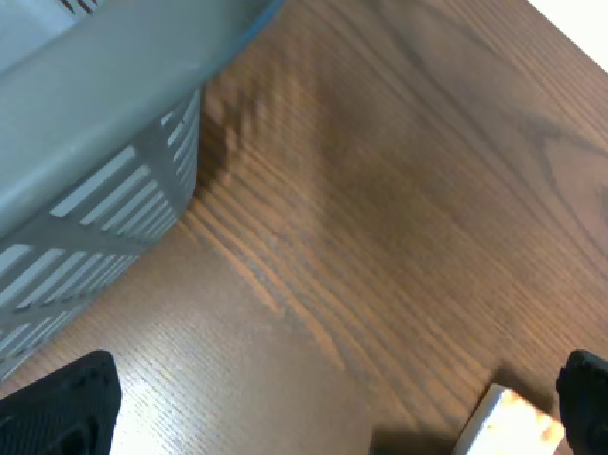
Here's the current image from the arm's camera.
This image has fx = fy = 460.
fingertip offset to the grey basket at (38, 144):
5 cm to the left / 5 cm up / 0 cm forward.
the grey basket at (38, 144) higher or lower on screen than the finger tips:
Higher.
